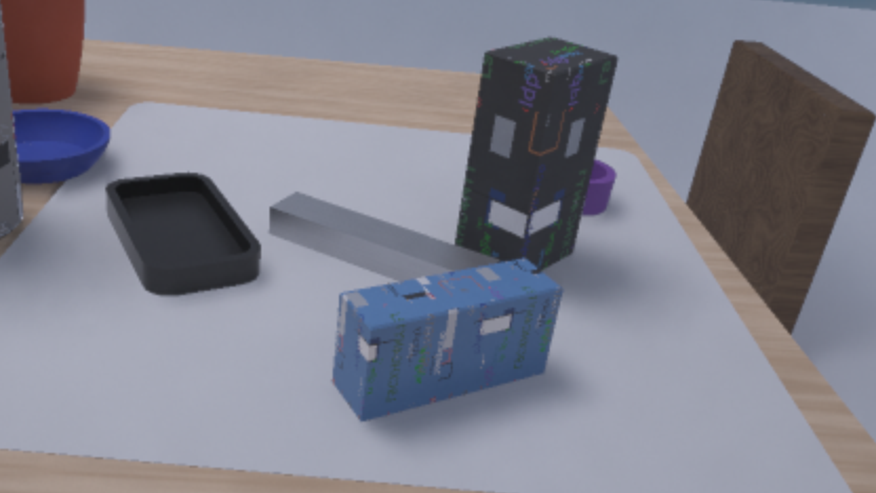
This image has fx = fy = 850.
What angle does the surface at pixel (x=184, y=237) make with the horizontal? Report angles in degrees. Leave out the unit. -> 0
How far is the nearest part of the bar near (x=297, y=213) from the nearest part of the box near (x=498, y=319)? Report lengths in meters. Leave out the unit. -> 0.024
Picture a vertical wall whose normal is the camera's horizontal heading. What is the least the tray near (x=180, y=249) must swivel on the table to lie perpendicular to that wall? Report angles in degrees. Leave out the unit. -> 35
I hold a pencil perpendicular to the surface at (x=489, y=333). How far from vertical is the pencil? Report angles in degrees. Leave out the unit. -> 90
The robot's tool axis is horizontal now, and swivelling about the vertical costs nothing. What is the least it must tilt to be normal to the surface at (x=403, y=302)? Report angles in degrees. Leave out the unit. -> 90
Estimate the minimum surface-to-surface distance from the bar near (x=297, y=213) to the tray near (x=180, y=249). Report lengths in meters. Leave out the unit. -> 0.015
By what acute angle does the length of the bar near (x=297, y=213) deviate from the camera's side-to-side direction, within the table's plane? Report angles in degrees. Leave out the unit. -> 26
